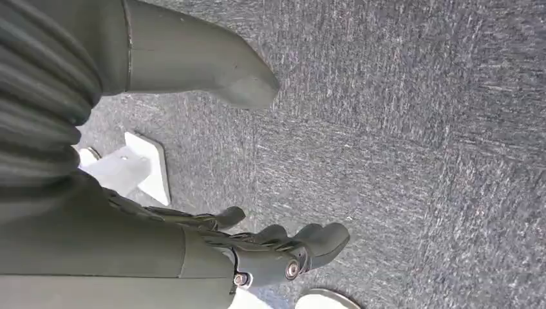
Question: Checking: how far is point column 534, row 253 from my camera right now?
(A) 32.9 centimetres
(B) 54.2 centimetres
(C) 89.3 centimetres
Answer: B

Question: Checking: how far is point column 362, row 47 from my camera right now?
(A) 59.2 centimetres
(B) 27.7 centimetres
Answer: A

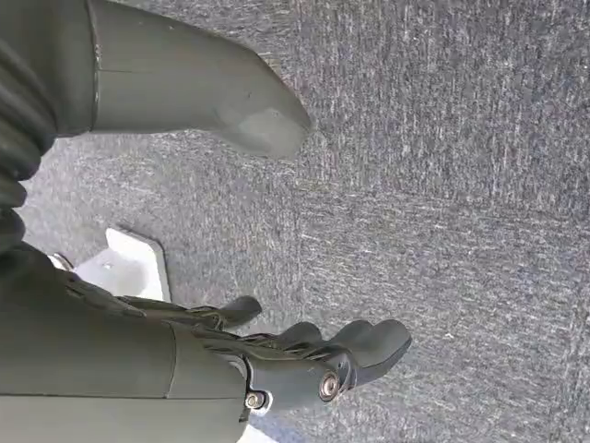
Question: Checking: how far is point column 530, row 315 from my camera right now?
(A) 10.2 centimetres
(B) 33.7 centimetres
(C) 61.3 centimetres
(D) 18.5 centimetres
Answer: C

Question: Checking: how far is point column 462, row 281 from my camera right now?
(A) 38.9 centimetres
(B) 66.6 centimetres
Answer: B

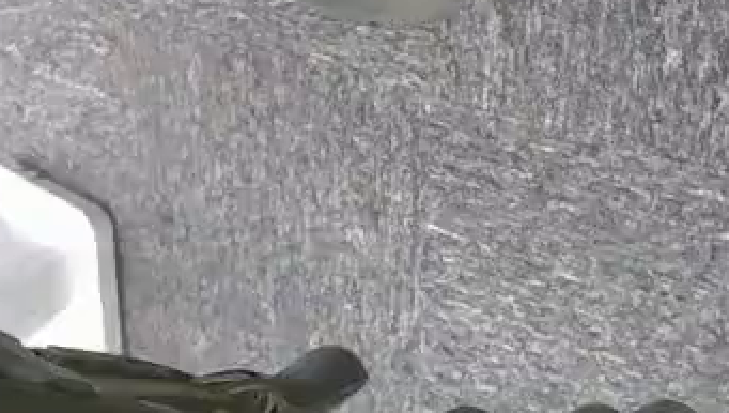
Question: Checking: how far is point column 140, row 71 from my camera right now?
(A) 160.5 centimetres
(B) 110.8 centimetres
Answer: B

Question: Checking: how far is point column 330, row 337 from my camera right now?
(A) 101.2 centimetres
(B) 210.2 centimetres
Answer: A

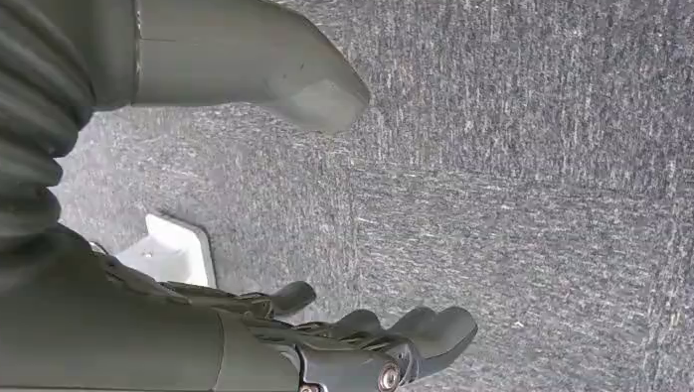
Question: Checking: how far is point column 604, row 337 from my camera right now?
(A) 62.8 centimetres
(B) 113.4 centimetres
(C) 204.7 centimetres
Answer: A

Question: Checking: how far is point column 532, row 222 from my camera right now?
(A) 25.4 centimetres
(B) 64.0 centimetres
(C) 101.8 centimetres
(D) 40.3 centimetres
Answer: B

